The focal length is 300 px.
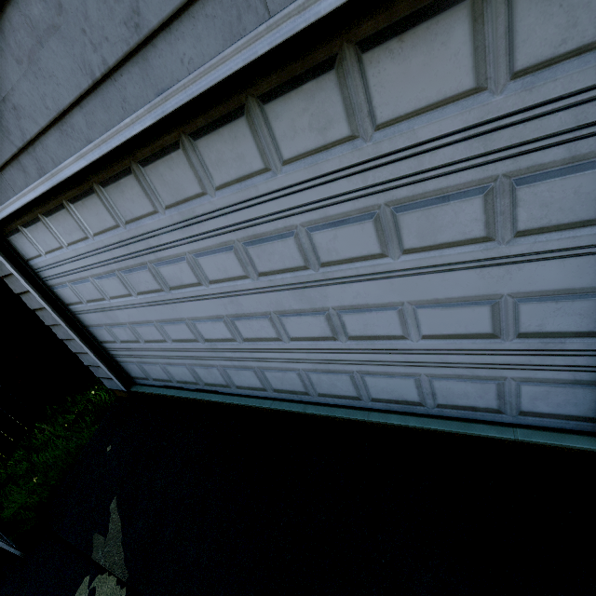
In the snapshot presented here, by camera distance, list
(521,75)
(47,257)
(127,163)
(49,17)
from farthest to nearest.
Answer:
(47,257)
(127,163)
(49,17)
(521,75)

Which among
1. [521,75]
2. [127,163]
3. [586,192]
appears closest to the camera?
[521,75]

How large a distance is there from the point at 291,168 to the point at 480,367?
5.45 ft

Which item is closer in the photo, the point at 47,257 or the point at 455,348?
the point at 455,348

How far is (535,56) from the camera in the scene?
1.03 m

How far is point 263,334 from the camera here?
2.52 metres

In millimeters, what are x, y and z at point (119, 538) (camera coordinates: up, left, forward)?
(-2318, 1717, 2869)

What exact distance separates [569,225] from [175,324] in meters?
2.97

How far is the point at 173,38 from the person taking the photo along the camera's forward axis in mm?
1313

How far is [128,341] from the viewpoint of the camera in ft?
11.8

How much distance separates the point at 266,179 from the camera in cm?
167

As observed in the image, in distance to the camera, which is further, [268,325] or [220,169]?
[268,325]

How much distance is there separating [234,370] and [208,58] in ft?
8.24

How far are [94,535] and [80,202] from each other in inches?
129

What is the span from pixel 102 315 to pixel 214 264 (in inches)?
81.7

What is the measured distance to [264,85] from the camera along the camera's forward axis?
1.40 metres

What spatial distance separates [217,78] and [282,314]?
1.48m

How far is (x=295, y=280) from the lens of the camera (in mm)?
2033

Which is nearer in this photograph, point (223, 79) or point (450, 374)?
point (223, 79)

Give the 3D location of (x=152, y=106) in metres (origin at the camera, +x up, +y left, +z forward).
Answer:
(0.98, 0.75, 1.52)

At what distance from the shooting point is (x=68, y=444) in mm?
4441

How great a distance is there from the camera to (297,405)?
2.88m

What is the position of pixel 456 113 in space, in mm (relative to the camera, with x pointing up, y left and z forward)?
(741, -637, 1195)
